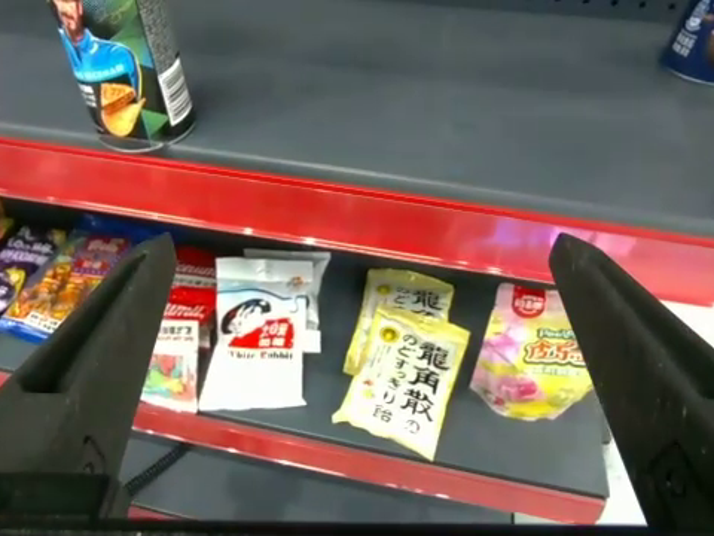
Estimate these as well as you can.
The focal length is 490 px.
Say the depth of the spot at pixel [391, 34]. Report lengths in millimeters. ~438 millimeters.
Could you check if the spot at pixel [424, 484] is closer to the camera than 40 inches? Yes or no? Yes.
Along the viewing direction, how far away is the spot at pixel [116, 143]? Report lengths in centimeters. ~29.2 centimeters.
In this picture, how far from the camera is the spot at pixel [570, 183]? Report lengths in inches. ~11.8 inches.
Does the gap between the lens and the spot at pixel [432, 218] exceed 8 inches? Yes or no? Yes.
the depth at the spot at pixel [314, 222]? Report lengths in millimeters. ~299 millimeters.
